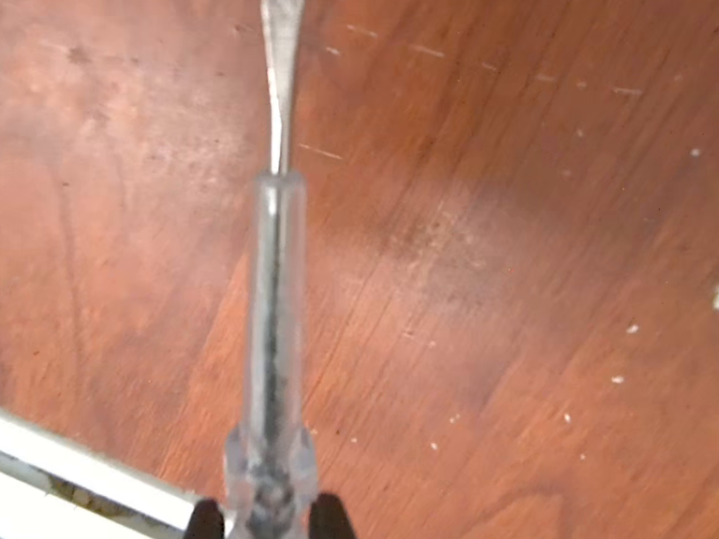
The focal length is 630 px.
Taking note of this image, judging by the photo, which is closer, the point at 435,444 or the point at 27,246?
the point at 27,246

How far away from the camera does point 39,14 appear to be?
0.388ft

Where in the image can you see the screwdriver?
(280, 259)

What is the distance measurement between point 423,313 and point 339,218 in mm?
29

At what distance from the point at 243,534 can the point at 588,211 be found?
0.301 ft

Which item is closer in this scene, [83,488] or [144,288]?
[144,288]

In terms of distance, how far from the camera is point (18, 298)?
149 mm

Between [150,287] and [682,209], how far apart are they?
118 mm

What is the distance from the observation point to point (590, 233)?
0.143m

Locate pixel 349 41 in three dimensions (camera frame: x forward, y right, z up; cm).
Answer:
(12.3, -0.3, 4.3)

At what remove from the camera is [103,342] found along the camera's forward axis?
15.4cm

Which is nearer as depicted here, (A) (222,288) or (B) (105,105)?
(B) (105,105)

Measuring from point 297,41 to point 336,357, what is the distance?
72mm

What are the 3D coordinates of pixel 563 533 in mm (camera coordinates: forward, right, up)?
(181, 50, -61)

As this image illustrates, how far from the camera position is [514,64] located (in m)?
0.126

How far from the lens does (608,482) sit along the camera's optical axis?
0.173 m

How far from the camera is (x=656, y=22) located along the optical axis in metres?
0.124

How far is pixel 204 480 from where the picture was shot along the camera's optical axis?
173 mm
